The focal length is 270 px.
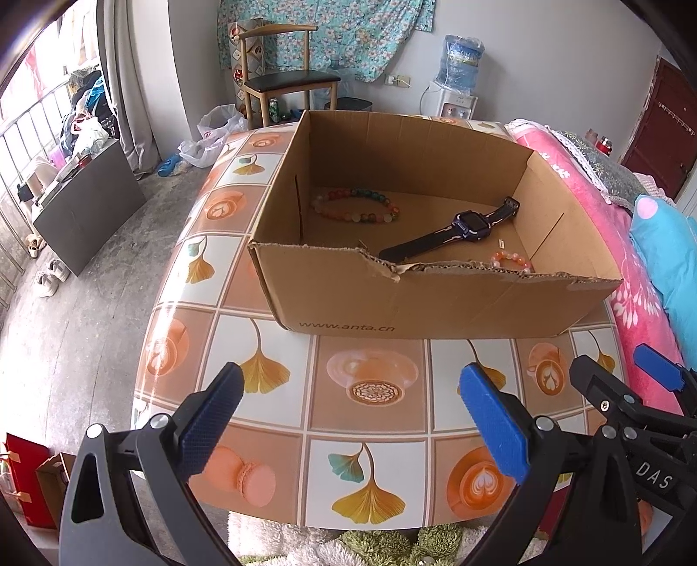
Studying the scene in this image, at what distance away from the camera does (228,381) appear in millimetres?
93

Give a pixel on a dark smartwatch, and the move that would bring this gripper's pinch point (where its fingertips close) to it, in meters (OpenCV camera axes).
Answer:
[452, 233], offset (0.121, -0.104, 0.160)

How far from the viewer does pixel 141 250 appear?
2.812 feet

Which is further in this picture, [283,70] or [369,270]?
[283,70]

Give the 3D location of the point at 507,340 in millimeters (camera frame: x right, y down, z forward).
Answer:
(157, 47, 230)

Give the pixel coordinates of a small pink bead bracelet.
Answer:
[511,261]

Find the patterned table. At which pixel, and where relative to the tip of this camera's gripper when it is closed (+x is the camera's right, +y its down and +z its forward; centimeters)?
(365, 405), offset (1.3, 5.3, 6.6)

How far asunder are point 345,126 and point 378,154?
54mm

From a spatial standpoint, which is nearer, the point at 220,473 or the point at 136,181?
the point at 220,473

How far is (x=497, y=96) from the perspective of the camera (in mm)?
1287

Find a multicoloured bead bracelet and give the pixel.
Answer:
(354, 205)

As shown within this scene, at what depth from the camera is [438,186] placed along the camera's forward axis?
1.063 ft

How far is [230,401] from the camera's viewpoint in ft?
0.30

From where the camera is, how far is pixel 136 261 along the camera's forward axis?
82.8cm

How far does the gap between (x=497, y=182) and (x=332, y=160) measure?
0.739ft

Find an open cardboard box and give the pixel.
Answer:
(435, 301)

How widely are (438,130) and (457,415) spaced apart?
300 mm

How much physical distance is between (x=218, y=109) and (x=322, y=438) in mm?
1684

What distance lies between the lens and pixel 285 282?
0.16 metres

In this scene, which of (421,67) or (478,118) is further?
(478,118)

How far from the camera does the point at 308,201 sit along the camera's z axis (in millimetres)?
301

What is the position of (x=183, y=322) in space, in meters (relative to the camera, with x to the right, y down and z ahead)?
(-0.158, 0.028, 0.220)

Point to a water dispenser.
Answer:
(452, 87)
